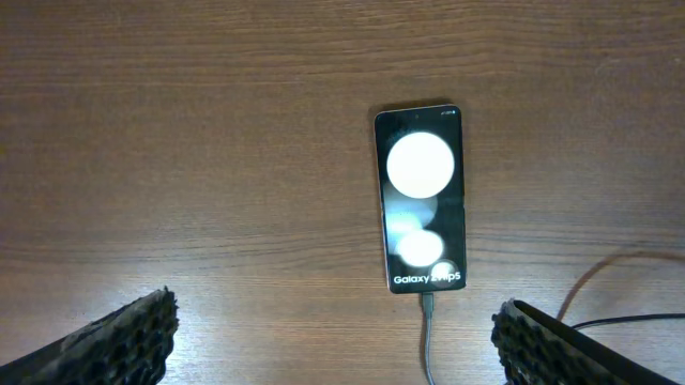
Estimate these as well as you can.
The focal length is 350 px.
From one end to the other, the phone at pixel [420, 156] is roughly 16.3 centimetres.
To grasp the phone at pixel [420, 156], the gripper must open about 7.2 centimetres.
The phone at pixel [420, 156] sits 29.3 centimetres from the camera.
